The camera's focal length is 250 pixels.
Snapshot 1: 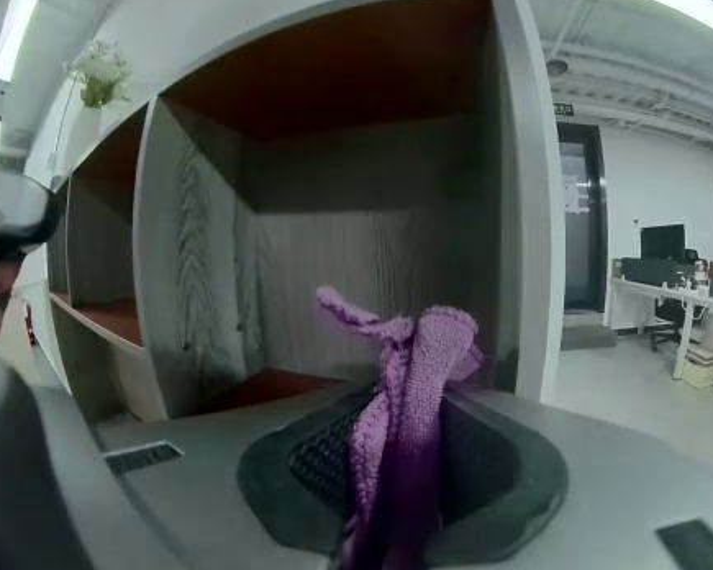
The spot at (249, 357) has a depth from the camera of twenty-eight centimetres.
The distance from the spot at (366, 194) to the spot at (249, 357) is twenty-two centimetres.
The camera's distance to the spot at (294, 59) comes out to twelve centimetres.
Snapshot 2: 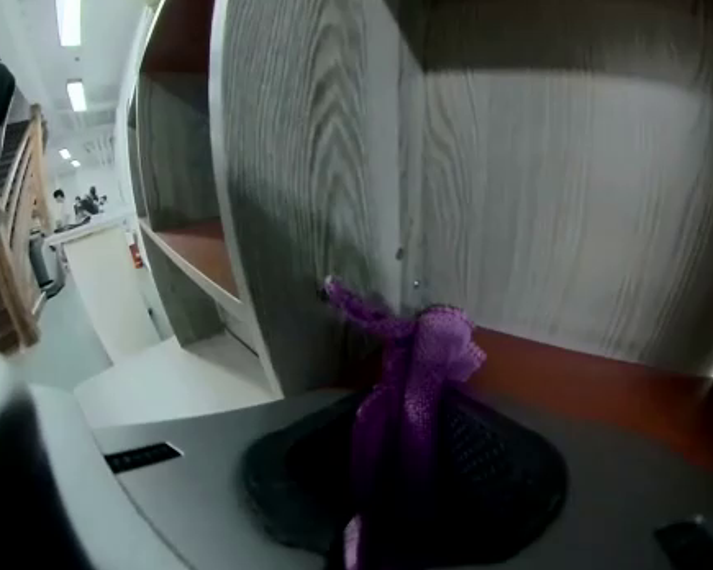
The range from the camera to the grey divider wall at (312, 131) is nine centimetres.
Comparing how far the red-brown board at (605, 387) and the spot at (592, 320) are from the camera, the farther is the spot at (592, 320).
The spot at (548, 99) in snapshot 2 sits nine centimetres from the camera.
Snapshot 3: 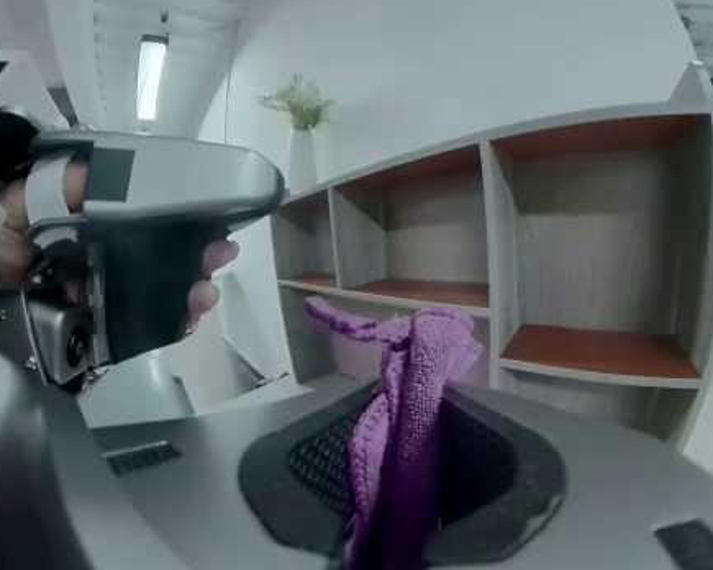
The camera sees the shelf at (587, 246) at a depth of twenty-six centimetres.
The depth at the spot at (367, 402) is ten centimetres.
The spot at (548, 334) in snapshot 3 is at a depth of thirty centimetres.
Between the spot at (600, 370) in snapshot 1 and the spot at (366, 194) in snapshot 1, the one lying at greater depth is the spot at (600, 370) in snapshot 1.
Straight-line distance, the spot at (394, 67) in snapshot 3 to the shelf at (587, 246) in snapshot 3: fifty-three centimetres.
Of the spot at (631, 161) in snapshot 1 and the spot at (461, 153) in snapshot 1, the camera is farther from the spot at (631, 161) in snapshot 1.
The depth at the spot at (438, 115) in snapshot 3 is thirty-eight centimetres.
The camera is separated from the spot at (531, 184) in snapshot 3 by twenty-nine centimetres.
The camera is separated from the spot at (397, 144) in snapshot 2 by thirteen centimetres.
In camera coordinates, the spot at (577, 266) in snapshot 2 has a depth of twelve centimetres.
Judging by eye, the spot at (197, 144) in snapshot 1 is nineteen centimetres from the camera.
